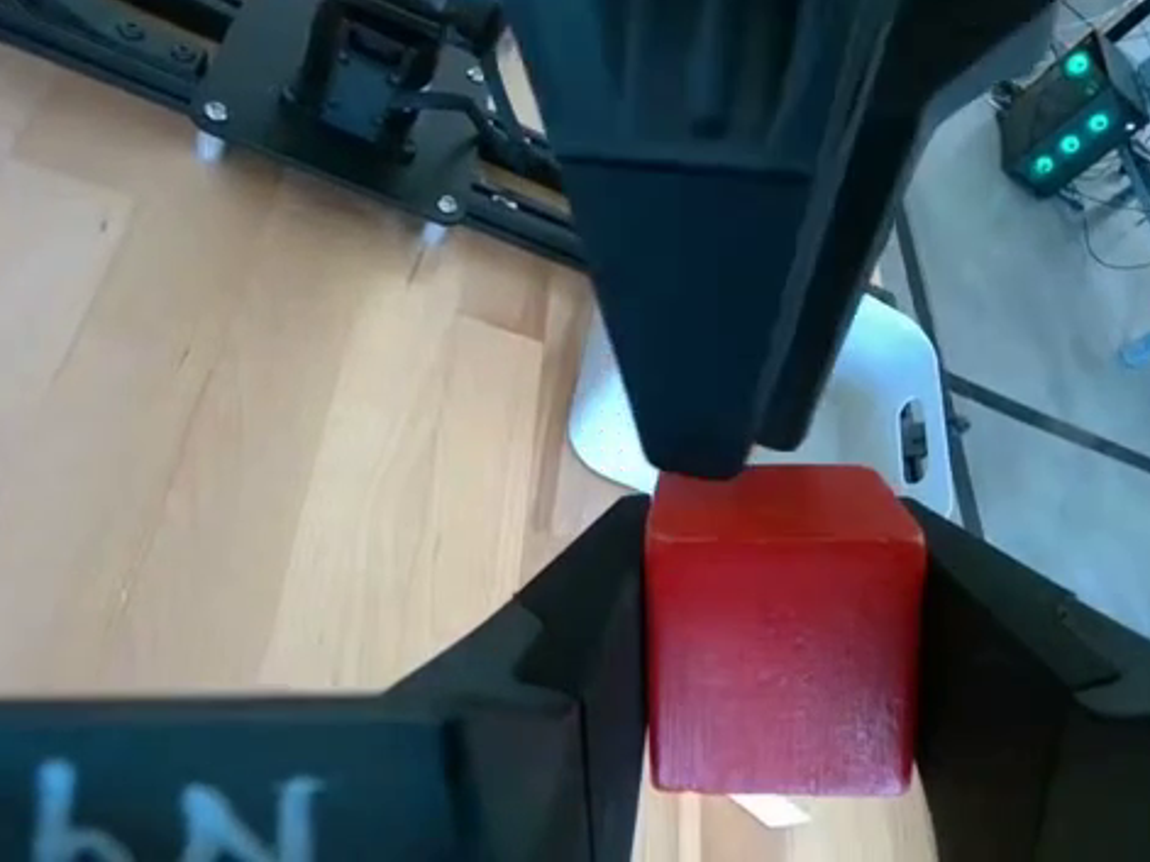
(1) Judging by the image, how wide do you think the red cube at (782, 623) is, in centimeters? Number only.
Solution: 3.0
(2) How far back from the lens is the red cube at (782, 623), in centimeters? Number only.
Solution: 8.7
